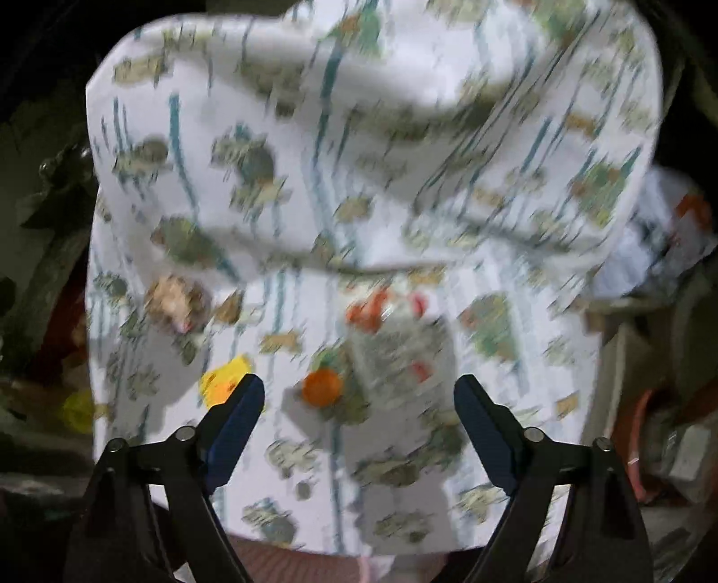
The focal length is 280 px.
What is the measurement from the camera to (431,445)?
205 millimetres

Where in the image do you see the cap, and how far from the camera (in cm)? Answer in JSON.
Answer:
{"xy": [322, 388], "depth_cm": 22.9}

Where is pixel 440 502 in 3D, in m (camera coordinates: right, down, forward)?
(0.069, 0.168, 0.179)

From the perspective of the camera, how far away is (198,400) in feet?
0.726

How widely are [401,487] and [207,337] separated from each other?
233 millimetres

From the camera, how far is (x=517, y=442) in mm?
66

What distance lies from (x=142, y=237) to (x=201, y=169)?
0.106m

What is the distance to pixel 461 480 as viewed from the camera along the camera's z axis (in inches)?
7.36

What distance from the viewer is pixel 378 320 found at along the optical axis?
251 mm

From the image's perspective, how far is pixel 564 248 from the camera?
25.3cm

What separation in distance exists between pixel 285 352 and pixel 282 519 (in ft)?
0.510

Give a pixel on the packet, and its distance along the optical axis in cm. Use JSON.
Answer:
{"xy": [395, 350], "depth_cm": 24.1}

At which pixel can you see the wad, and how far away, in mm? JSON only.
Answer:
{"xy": [177, 303], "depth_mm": 221}

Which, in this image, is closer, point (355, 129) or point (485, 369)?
point (355, 129)

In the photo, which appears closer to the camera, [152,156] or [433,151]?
[152,156]

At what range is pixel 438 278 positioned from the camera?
280 mm

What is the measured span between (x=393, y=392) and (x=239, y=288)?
18.8 cm

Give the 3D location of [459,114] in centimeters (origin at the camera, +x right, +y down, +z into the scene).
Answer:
(5.8, -10.9, 12.5)

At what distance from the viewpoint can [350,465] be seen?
0.198 metres

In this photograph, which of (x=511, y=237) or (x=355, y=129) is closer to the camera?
(x=355, y=129)

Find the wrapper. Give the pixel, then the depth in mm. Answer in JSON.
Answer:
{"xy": [222, 381], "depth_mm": 229}
